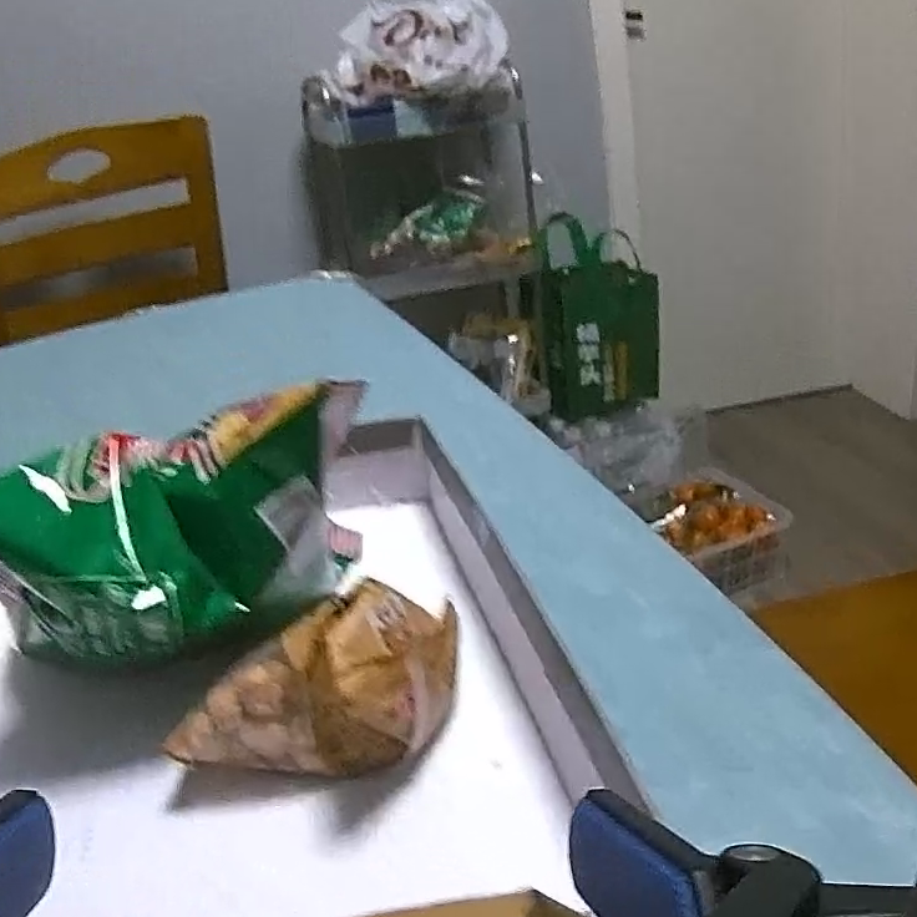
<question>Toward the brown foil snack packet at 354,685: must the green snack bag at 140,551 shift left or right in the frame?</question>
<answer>Right.</answer>
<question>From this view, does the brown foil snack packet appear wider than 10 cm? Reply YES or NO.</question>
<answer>NO.</answer>
